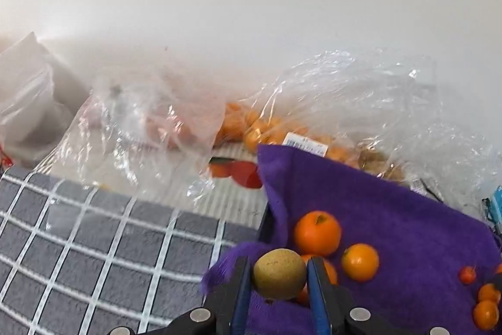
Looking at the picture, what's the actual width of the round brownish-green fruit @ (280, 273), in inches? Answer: About 0.9 in.
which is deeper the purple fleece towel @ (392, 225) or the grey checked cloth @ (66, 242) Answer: The purple fleece towel.
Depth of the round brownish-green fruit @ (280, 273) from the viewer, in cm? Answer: About 10.9 cm.
